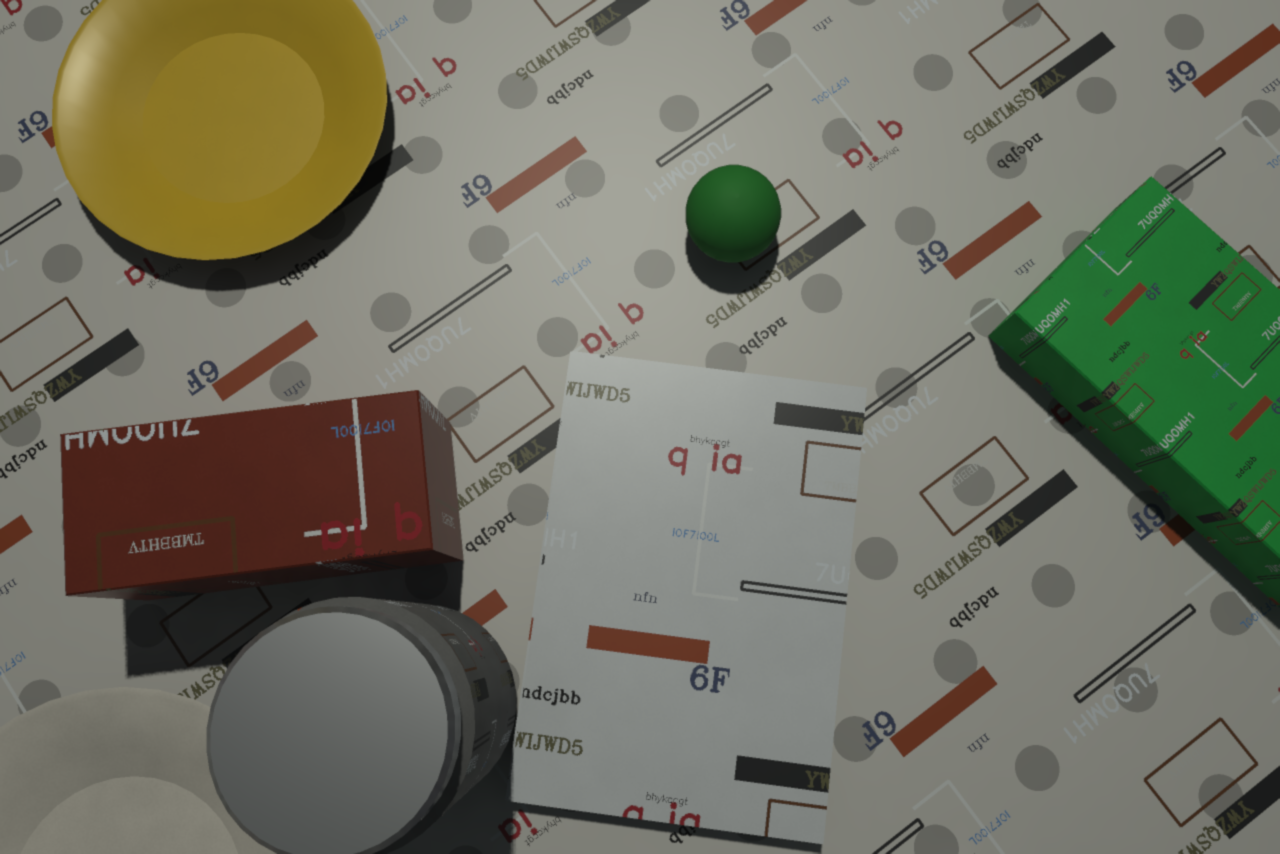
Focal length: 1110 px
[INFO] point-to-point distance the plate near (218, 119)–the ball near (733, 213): 25.0 cm.
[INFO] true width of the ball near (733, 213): 4.1 cm.
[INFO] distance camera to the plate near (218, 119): 52.2 cm.
